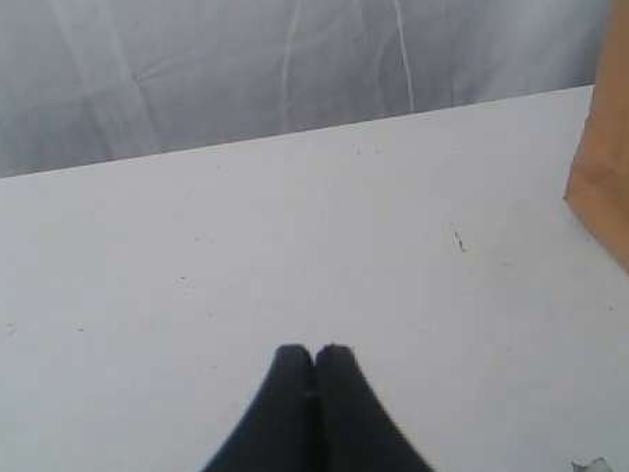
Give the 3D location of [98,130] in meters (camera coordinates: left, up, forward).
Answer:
(0.246, 0.120, 0.773)

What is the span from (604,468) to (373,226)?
0.250 m

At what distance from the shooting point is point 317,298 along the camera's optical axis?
17.36 inches

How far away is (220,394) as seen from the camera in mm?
377

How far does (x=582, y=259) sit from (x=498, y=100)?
12.00 inches

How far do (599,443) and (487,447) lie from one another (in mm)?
48

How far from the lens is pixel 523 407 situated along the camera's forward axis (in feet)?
1.102

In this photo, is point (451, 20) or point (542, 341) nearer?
point (542, 341)

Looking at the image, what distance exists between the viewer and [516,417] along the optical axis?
1.087ft

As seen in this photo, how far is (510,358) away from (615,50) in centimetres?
17.9

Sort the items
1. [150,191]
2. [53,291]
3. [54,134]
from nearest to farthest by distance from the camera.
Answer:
[53,291]
[150,191]
[54,134]

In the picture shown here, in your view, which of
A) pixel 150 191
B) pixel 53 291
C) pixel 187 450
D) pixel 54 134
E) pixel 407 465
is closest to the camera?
pixel 407 465

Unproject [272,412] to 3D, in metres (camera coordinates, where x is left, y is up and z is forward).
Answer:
(0.006, -0.024, 0.092)

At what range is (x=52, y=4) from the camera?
0.693 m

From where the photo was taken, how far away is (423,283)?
439 millimetres

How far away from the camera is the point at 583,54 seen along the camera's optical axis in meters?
0.723

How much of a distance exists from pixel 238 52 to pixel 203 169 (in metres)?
0.148

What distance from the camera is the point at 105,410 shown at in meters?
0.379

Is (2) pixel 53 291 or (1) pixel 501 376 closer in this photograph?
(1) pixel 501 376

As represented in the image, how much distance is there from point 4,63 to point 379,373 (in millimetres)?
571

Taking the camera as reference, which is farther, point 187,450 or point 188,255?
point 188,255

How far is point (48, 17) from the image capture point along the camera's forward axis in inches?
27.56

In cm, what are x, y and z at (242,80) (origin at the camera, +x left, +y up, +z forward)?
(7.8, 17.0, 74.1)
